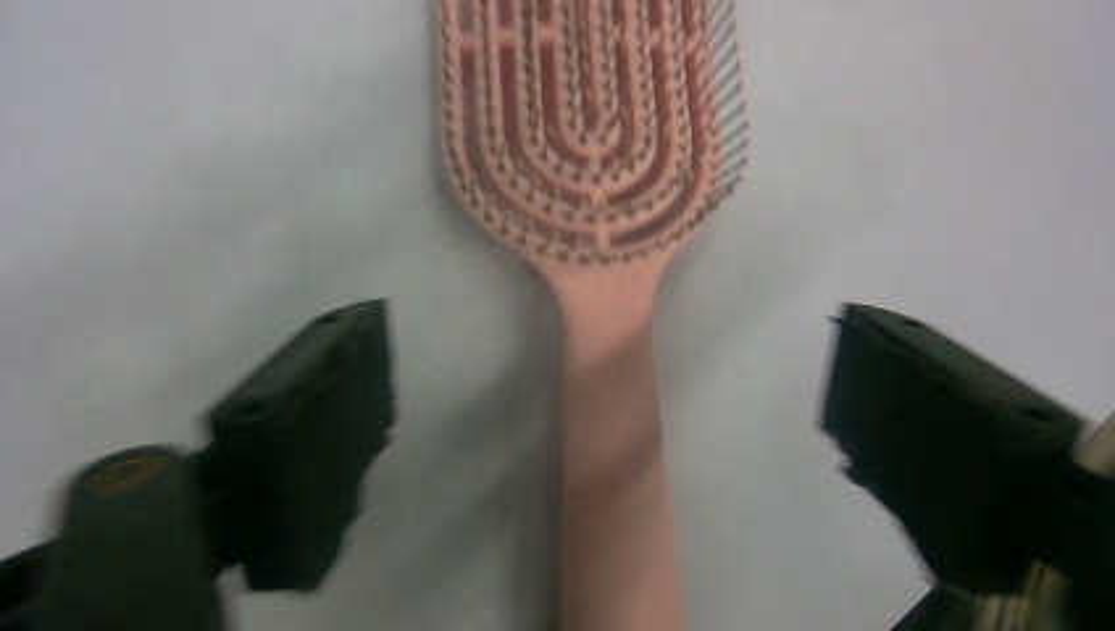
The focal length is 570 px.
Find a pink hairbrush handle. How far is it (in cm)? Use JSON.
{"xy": [614, 435], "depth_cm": 12.9}
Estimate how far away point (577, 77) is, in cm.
14.3
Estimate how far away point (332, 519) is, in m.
0.075
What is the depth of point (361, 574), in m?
0.141
